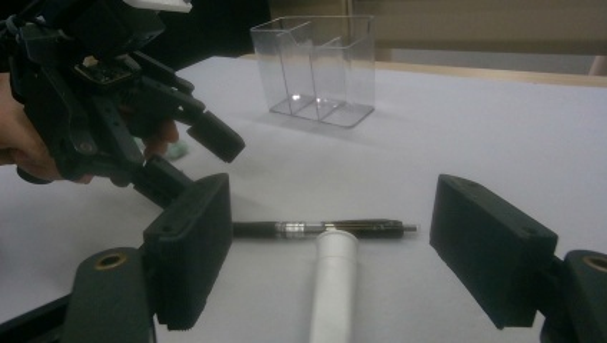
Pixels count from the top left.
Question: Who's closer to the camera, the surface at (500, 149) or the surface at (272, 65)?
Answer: The surface at (500, 149) is closer to the camera.

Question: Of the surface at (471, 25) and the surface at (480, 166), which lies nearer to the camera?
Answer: It looks like the surface at (480, 166) is nearer.

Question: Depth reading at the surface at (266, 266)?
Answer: 20cm or so.

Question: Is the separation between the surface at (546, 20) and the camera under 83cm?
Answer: No.

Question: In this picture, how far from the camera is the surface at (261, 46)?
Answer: 35cm.

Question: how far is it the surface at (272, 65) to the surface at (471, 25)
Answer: Around 152cm.

